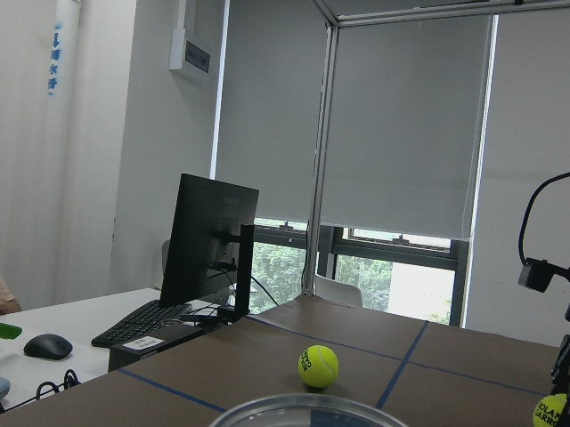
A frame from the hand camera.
Would moving the dark monitor seen at x=207, y=262 leftward in the camera view bring it horizontally closer to the ball seen at x=317, y=360? no
Reading the image from right to left, which do you come to first, the ball seen at x=317, y=360 or the dark monitor seen at x=207, y=262? the ball
If each object's y is its pixel distance from the top edge of the image, which is nearer zero, the ball seen at x=317, y=360 or the dark monitor seen at x=207, y=262? the dark monitor
If the dark monitor seen at x=207, y=262 were put where the ball seen at x=317, y=360 is and the ball seen at x=317, y=360 where the dark monitor seen at x=207, y=262 is, would the ball seen at x=317, y=360 be moving away from the camera? yes
With the gripper at the image centre, which of its sides is less likely to bump the keyboard seen at x=147, y=318, left or right? right
Moving straight at a fixed speed, which of the dark monitor seen at x=207, y=262 or the ball seen at x=317, y=360 would take the camera fewer seconds to touch? the ball
